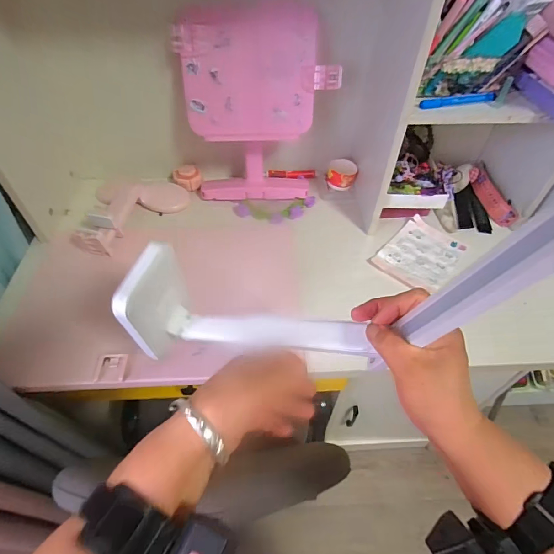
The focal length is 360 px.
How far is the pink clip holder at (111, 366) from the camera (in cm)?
53.0
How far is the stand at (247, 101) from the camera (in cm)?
68.6
